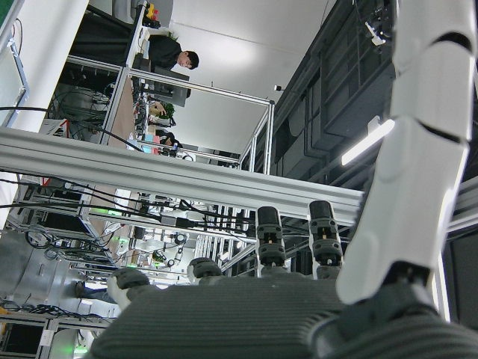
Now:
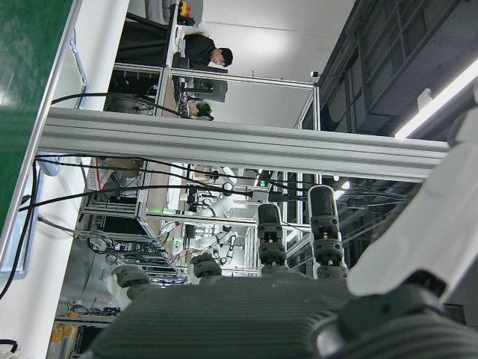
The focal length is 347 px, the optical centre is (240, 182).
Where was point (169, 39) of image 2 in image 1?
[132, 39]
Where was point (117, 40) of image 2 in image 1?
[71, 39]
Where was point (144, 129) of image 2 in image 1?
[65, 149]
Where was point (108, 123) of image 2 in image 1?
[31, 141]
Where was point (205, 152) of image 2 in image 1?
[122, 176]
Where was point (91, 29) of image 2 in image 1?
[40, 30]
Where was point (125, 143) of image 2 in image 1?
[45, 161]
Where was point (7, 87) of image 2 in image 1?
out of view
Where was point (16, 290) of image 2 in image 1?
out of view
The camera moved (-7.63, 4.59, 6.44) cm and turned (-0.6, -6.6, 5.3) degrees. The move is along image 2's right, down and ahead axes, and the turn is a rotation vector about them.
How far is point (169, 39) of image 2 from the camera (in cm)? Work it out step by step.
Same point in image 1: (132, 39)
Lens distortion: small
Without the rotation = (132, 39) rotated by (0.6, 6.6, -5.3) degrees = (162, 48)
Shift in y = 48 - 39 = 9 px, too small to triangulate
Depth by eye ≈ 274.4 cm
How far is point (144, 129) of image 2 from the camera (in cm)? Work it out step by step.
Same point in image 1: (65, 149)
Lens distortion: small
Without the rotation = (65, 149) rotated by (0.6, 6.6, -5.3) degrees = (110, 161)
Shift in x = 110 - 144 = -34 px
Pixels from centre = 110 - 240 = -130 px
Depth = (focal length × move right - pixels from centre × move ahead) / shift = (347 × (-7.63) - (-130) × 6.44) / (-34) = (-2647.61 - (-837.2)) / (-34) = -1810.41 / (-34) = 53.2 cm
